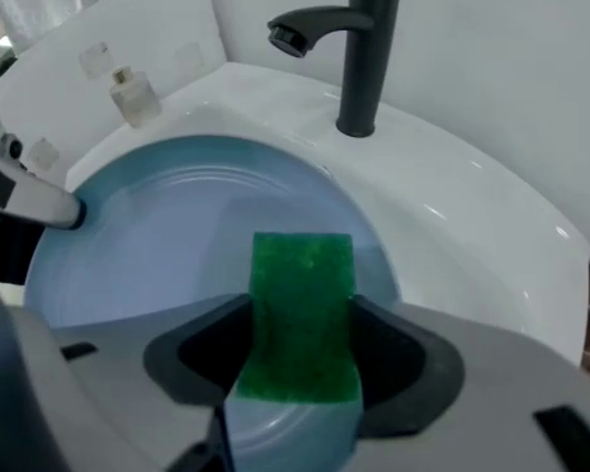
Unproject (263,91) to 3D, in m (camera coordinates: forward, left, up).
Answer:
(0.242, 0.051, 0.221)

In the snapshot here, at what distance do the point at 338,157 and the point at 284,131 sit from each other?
7.7 cm

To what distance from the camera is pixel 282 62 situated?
10.18 inches

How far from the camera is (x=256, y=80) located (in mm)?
258

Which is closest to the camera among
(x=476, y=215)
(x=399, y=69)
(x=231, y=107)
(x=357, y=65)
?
(x=357, y=65)

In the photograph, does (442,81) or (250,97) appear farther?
(250,97)

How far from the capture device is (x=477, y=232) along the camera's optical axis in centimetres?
13.6

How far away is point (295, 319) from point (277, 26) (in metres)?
0.160

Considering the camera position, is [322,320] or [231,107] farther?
[231,107]

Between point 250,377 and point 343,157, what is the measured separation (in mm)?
193

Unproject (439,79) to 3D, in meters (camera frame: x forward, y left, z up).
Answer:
(0.140, -0.168, 0.172)

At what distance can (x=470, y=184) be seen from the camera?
0.149 metres

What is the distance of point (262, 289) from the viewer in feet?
0.338

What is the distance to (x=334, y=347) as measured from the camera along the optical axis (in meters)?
0.095

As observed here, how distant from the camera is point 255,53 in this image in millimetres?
276

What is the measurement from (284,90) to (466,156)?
0.859ft

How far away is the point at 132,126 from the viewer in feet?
0.789

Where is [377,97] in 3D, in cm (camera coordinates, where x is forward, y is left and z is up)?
(14.4, -8.0, 13.1)

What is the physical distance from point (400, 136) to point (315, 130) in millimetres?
99

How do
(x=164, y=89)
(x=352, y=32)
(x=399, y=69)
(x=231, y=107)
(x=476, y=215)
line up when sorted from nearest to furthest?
(x=352, y=32) < (x=476, y=215) < (x=399, y=69) < (x=231, y=107) < (x=164, y=89)

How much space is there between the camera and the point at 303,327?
98mm

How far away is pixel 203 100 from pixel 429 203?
1.196 ft
